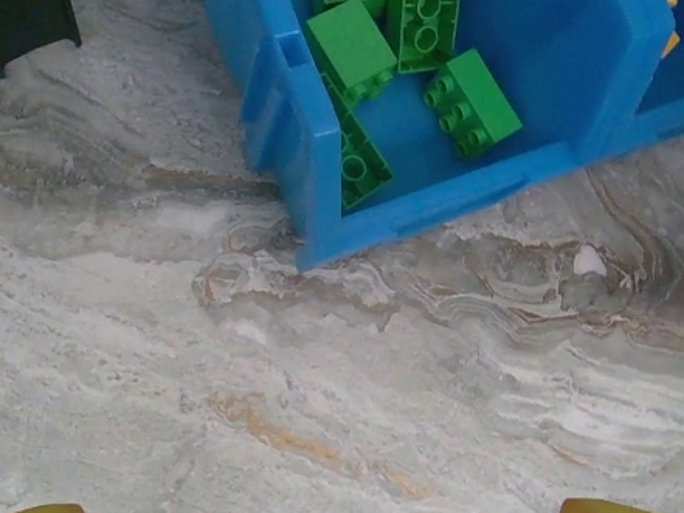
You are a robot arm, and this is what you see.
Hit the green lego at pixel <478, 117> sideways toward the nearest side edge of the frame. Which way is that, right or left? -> Right
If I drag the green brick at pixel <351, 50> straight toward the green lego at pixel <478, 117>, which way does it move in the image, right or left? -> Right
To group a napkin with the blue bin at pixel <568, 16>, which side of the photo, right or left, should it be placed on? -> Right
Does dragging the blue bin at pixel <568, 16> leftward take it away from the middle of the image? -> No
